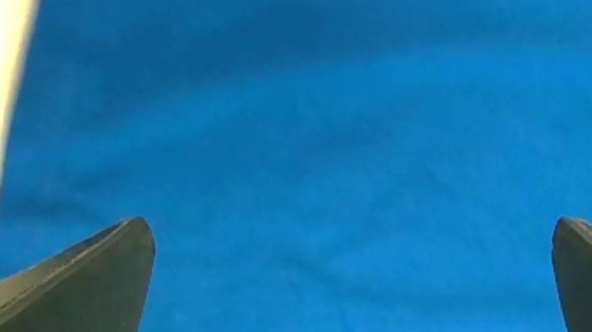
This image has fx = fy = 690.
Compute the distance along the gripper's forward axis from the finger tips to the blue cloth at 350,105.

8.0 cm ahead.

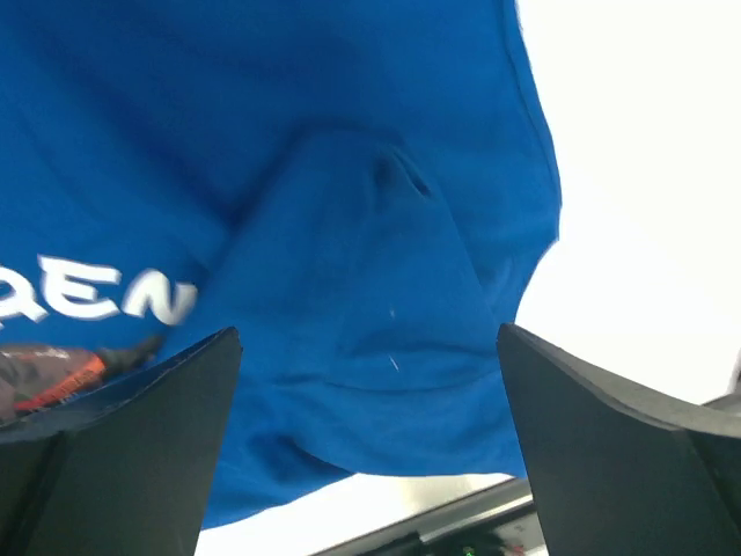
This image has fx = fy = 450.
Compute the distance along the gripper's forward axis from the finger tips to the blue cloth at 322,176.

8.0 cm ahead.

